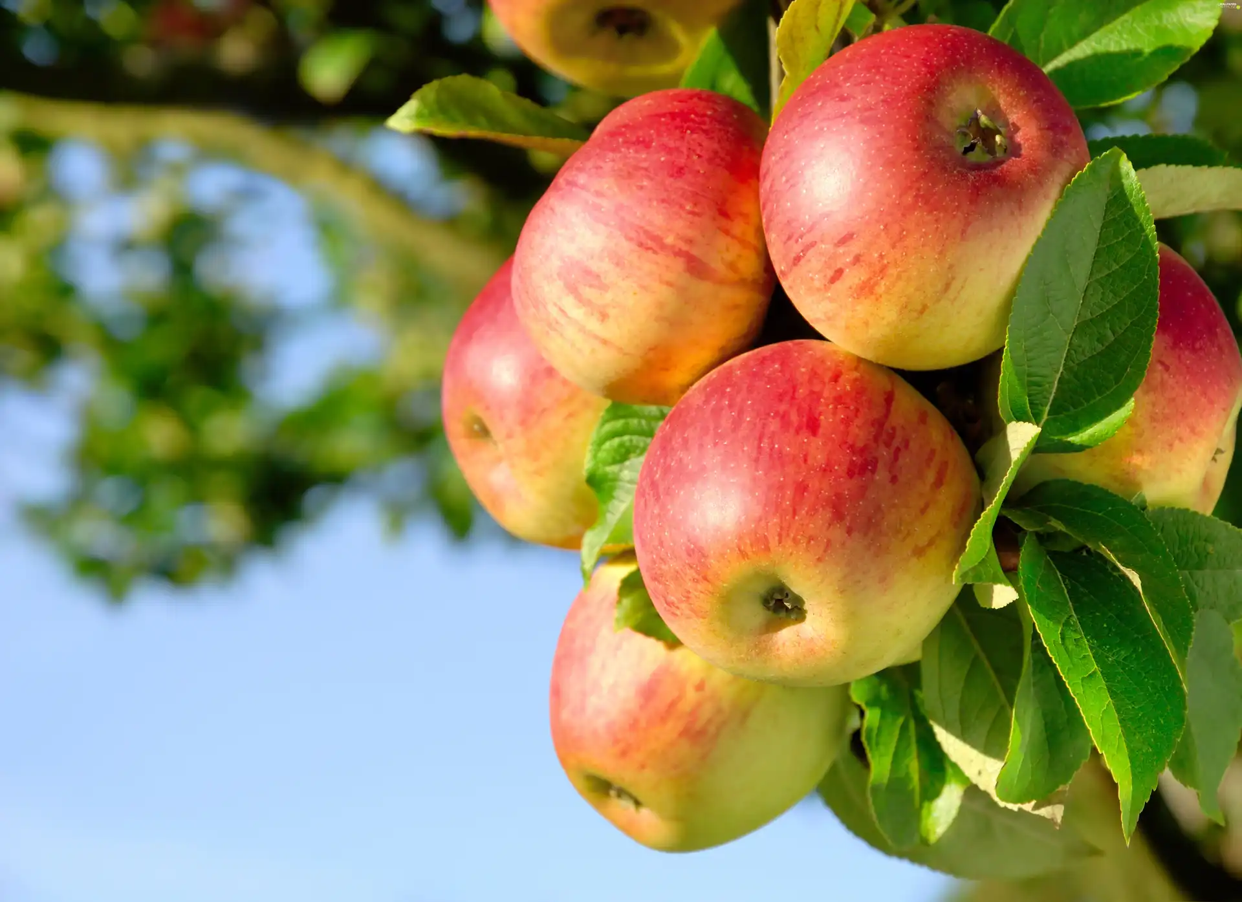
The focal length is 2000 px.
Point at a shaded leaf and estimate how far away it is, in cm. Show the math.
Location: (1083, 311)
Opposite edges: (1054, 451), (1118, 150)
Span in pixels = sqrt((1118 - 1054)^2 + (451 - 150)^2) = 308 px
Real span ≈ 6.5 cm
Depth = focal length * real span / span in pixels = 2000 * 6.5 / 308 = 42.2 cm
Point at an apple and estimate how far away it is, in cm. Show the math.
Location: (803, 515)
Opposite edges: (726, 669), (880, 366)
Span in pixels = sqrt((880 - 726)^2 + (669 - 366)^2) = 340 px
Real span ≈ 7.4 cm
Depth = focal length * real span / span in pixels = 2000 * 7.4 / 340 = 43.5 cm
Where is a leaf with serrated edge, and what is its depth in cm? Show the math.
Location: (1107, 665)
Opposite edges: (1032, 536), (1154, 787)
Span in pixels = sqrt((1154 - 1032)^2 + (787 - 536)^2) = 279 px
Real span ≈ 5.8 cm
Depth = focal length * real span / span in pixels = 2000 * 5.8 / 279 = 41.6 cm
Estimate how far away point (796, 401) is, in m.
0.436
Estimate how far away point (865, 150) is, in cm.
42.3
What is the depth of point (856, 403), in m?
0.434
